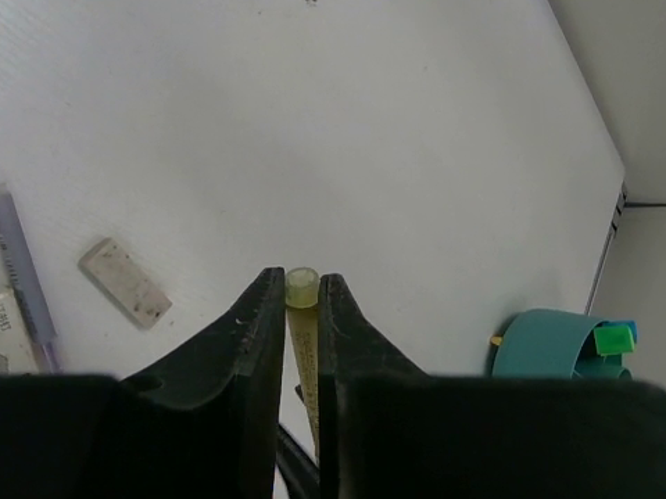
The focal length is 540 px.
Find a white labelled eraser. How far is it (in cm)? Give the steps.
Location: (108, 266)
Endpoints: (91, 249), (160, 317)
Size in the image = √((160 − 91)² + (317 − 249)²) = 97 px
Actual size ≈ 5.5 cm
Depth = focal length × actual size ÷ size in the image = 540 × 5.5 ÷ 97 = 30.6 cm
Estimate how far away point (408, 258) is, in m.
0.47
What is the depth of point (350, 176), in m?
0.42
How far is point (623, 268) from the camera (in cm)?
87.2
